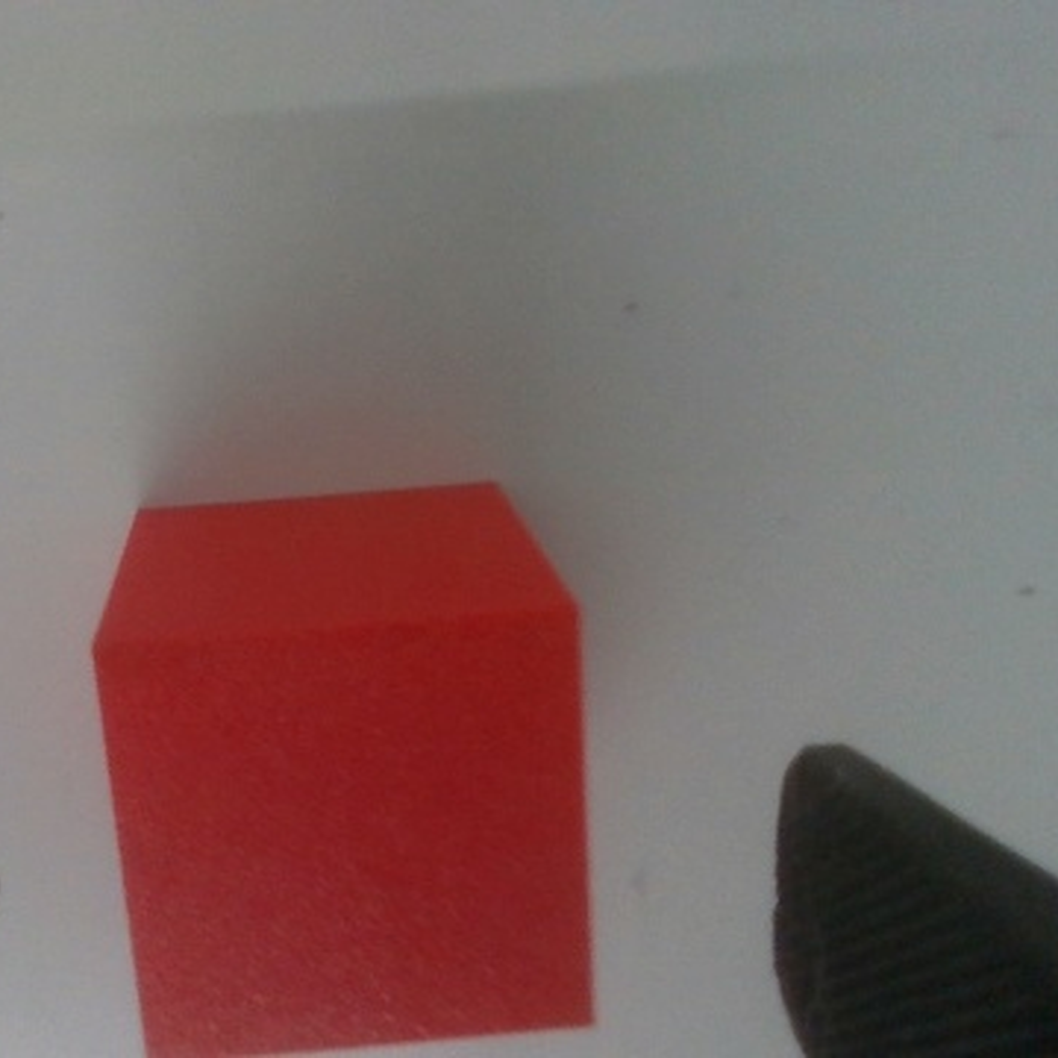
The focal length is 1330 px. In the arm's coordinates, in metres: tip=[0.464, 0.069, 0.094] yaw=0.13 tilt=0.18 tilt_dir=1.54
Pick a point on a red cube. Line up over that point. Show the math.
Red cube: at (342, 630)
Going straight down, the gripper lands at: (387, 809)
Error right in the picture ≈ -0.004 m
Error up in the picture ≈ 0.019 m
Picture right, in the arm's axes = (cos(yaw), sin(yaw)) = (cos(0.13), sin(0.13)) = (0.992, 0.130)
Picture up, in the arm's axes = (-sin(yaw), cos(yaw)) = (-0.130, 0.992)
Move = error right × picture right + error up × picture up = -0.004 × (0.992, 0.130) + 0.019 × (-0.130, 0.992) = (-0.006, 0.018) m
New position = tip + move = (0.464, 0.069) + (-0.006, 0.018) = (0.458, 0.087) m
Distance to move = √((-0.006)² + 0.018²) = 0.019 m
Lined up to begin with (within 0.02 m)? 0.019 < 0.02, so yes
